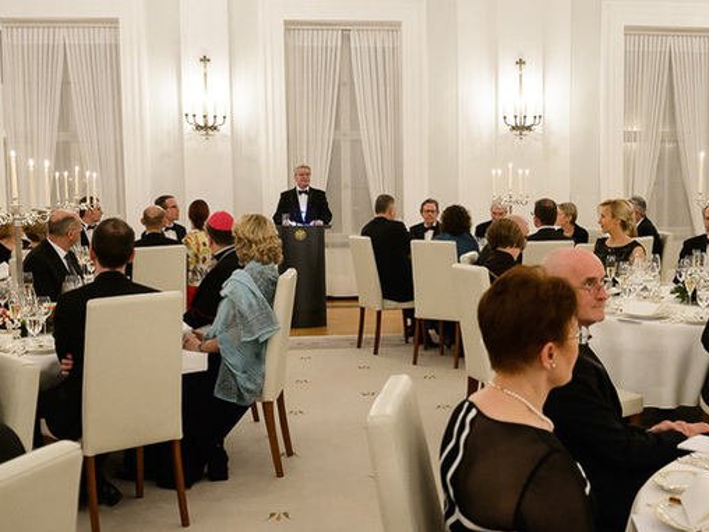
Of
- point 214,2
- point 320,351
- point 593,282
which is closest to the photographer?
point 593,282

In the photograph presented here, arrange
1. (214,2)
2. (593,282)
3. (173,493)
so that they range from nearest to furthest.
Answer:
(593,282)
(173,493)
(214,2)

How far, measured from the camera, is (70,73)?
1175 cm

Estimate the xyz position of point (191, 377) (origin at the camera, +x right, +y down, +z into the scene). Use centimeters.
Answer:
(-88, 61, 535)

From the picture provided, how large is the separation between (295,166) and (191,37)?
1.97 m

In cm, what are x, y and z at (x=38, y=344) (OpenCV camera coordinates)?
(-158, 39, 498)

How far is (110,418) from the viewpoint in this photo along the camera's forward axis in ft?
14.7

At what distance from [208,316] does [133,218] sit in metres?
5.76

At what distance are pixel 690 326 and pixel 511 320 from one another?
3.29 metres

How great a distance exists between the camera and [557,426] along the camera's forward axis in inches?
114

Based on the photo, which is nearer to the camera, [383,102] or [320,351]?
[320,351]

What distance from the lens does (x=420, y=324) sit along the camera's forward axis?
8423 mm

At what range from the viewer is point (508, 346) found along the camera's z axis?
7.38 ft

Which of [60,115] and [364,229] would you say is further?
[60,115]

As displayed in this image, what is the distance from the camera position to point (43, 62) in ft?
38.5

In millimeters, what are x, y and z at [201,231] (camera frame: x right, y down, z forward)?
(-1524, -350, 9821)

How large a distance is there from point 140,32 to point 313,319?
13.2ft

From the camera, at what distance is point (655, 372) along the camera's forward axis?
17.1 feet

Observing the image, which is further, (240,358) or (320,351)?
(320,351)

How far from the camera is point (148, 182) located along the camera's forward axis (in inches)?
452

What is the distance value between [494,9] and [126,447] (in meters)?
8.36

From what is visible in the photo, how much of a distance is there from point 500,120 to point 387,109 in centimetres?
145

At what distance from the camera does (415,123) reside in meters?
11.7
